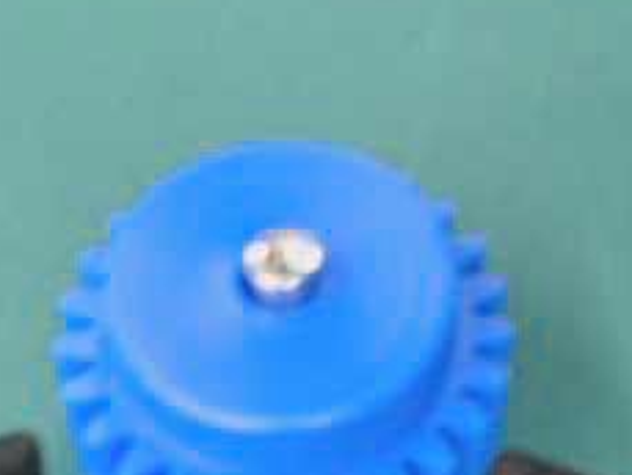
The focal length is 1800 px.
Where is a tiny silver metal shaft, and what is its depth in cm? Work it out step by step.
Location: (282, 266)
Edges: (243, 269), (323, 260)
Span in pixels = sqrt((323 - 243)^2 + (269 - 260)^2) = 81 px
Physical span: about 1.3 cm
Depth = focal length * physical span / span in pixels = 1800 * 1.3 / 81 = 28.9 cm
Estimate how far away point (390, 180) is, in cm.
30.8
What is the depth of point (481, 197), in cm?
35.9
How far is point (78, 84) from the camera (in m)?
0.38
